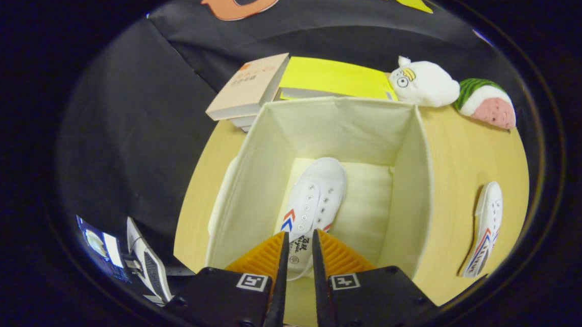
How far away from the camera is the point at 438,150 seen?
9.44 inches

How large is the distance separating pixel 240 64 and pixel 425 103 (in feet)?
2.320

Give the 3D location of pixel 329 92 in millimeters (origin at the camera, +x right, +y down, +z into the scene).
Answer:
(72, -160, 283)

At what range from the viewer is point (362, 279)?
57mm

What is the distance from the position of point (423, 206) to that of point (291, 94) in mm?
309

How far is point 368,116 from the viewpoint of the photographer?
0.554ft

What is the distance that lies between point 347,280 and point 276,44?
2.376 feet

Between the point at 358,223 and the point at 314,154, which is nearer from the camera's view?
the point at 358,223

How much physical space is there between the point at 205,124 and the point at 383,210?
86.1cm

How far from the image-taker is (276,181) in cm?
25.0

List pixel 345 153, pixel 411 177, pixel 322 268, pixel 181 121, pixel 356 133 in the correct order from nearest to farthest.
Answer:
pixel 322 268 → pixel 411 177 → pixel 356 133 → pixel 345 153 → pixel 181 121

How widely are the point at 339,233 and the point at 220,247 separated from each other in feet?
0.591

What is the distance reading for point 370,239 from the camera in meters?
0.211

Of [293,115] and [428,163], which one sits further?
[293,115]

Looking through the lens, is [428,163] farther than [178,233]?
No

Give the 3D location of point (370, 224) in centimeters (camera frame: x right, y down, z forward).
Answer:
(12.6, 11.2, 22.2)

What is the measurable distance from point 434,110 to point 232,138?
1.850ft

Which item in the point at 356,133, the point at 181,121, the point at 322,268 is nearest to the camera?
the point at 322,268

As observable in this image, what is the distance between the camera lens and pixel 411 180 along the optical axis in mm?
145

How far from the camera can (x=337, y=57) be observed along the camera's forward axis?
1.550 feet

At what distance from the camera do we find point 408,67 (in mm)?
238

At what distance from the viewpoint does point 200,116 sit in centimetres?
71.1

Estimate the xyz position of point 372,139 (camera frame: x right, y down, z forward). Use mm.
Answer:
(112, -39, 205)
